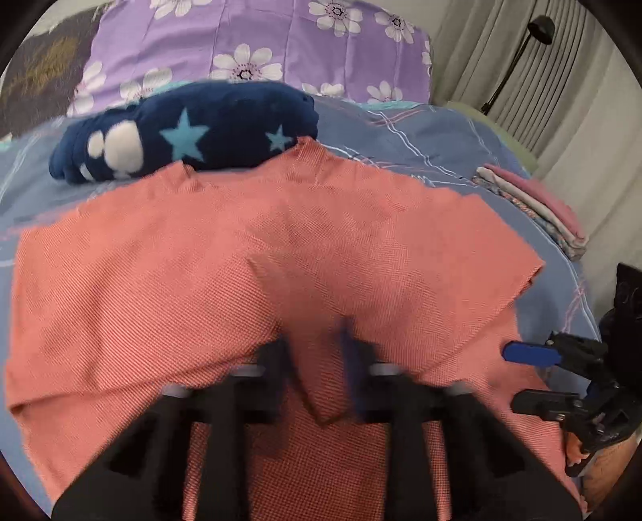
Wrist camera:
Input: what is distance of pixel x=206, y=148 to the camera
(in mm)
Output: 197 mm
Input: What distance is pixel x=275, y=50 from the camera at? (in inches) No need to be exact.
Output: 23 in
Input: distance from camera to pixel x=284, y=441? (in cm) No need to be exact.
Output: 9 cm
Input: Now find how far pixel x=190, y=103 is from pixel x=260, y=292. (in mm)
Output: 192 mm
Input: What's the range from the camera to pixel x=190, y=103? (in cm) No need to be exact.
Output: 17 cm
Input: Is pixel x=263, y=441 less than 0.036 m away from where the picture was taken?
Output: no
